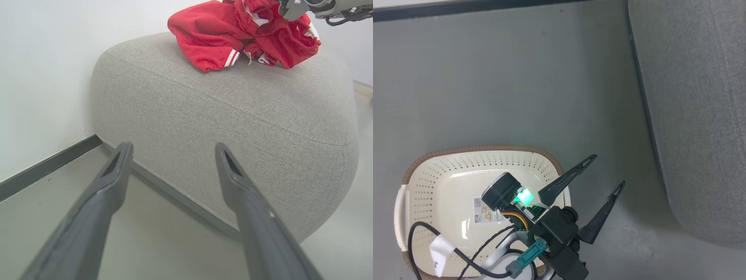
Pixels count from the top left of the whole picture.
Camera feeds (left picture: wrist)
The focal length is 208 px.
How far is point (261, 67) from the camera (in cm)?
40.3
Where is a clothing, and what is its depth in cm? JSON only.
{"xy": [222, 39], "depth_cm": 37.8}
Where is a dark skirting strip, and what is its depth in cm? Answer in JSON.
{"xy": [6, 191], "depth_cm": 49.6}
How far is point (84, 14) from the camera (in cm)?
45.4
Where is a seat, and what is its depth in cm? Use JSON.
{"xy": [238, 120], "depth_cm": 32.9}
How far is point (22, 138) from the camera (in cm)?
47.5
